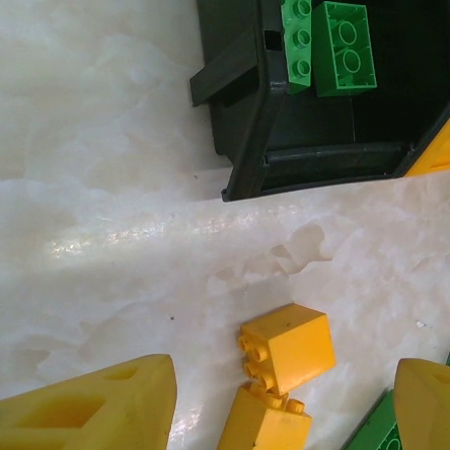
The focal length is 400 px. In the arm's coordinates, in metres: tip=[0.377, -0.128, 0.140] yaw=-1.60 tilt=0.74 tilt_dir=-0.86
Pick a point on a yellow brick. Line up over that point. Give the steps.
Yellow brick: pixel (287, 345)
Going straight down, the gripper lands at: (144, 302)
Offset right in the picture ≈ 0.065 m
Offset up in the picture ≈ -0.022 m
Picture right, in the arm's axes = (cos(yaw), sin(yaw)) = (cos(-1.60), sin(-1.60)) = (-0.029, -1.000)
Picture up, in the arm's axes = (-sin(yaw), cos(yaw)) = (1.000, -0.029)
Move = offset right * picture right + offset up * picture up = 0.065 * (-0.029, -1.000) + (-0.022) * (1.000, -0.029) = (-0.024, -0.064) m
Target = tip + move = (0.377, -0.128) + (-0.024, -0.064) = (0.353, -0.192) m
Distance to move = sqrt((-0.024)^2 + (-0.064)^2) = 0.068 m
Lined up to begin with (within 0.02 m)? 0.068 >= 0.02, so no
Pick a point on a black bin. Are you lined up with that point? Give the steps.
Black bin: pixel (386, 124)
Going straight down, the gripper lands at: (144, 302)
Offset right in the picture ≈ 0.132 m
Offset up in the picture ≈ 0.102 m
Picture right, in the arm's axes = (cos(yaw), sin(yaw)) = (cos(-1.60), sin(-1.60)) = (-0.029, -1.000)
Picture up, in the arm's axes = (-sin(yaw), cos(yaw)) = (1.000, -0.029)
Move = offset right * picture right + offset up * picture up = 0.132 * (-0.029, -1.000) + 0.102 * (1.000, -0.029) = (0.098, -0.135) m
Target = tip + move = (0.377, -0.128) + (0.098, -0.135) = (0.475, -0.263) m
Distance to move = sqrt(0.098^2 + (-0.135)^2) = 0.167 m
Lined up (within 0.02 m)? 0.167 >= 0.02, so no
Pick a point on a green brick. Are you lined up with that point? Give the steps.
Green brick: pixel (344, 63)
Going straight down, the gripper lands at: (144, 302)
Offset right in the picture ≈ 0.100 m
Offset up in the picture ≈ 0.132 m
Picture right, in the arm's axes = (cos(yaw), sin(yaw)) = (cos(-1.60), sin(-1.60)) = (-0.029, -1.000)
Picture up, in the arm's axes = (-sin(yaw), cos(yaw)) = (1.000, -0.029)
Move = offset right * picture right + offset up * picture up = 0.100 * (-0.029, -1.000) + 0.132 * (1.000, -0.029) = (0.129, -0.104) m
Target = tip + move = (0.377, -0.128) + (0.129, -0.104) = (0.506, -0.232) m
Distance to move = sqrt(0.129^2 + (-0.104)^2) = 0.166 m
Lined up (within 0.02 m)? 0.166 >= 0.02, so no
